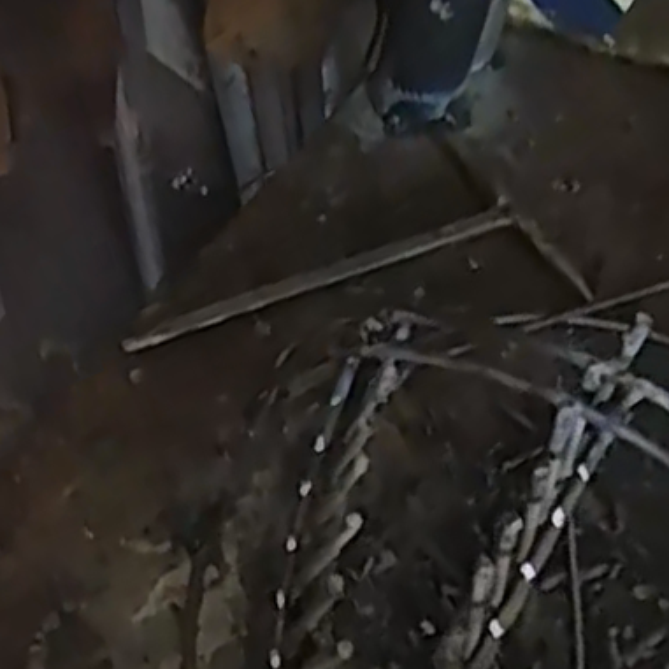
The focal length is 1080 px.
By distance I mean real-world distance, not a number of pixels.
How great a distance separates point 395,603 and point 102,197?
0.980m

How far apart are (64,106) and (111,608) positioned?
837mm

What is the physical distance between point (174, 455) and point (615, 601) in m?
0.189

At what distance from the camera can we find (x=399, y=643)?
0.436 metres

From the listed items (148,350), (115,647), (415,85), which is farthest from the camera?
(415,85)

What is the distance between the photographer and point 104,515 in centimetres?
44.9

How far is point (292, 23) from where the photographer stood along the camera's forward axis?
3.866 ft

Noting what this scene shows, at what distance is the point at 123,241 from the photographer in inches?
54.99

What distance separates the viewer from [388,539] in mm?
457

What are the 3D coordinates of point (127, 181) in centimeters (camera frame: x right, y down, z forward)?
(-25.6, -18.8, 130.2)

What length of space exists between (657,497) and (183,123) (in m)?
1.203

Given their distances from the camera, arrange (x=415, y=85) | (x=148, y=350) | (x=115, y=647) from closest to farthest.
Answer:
(x=115, y=647), (x=148, y=350), (x=415, y=85)

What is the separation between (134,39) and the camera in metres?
1.370

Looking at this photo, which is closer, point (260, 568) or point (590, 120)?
point (260, 568)

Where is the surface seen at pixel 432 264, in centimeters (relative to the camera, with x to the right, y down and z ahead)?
(4.8, -3.5, 53.7)

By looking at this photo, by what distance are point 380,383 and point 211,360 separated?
0.383ft

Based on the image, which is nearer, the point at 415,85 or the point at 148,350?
the point at 148,350

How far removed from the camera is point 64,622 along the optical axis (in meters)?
0.418

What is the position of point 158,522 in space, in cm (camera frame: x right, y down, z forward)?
(-7.3, 7.6, 45.0)

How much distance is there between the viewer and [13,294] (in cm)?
147.0

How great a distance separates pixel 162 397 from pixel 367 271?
11.7 cm

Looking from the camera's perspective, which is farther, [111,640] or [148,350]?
[148,350]

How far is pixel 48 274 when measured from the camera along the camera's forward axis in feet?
4.741
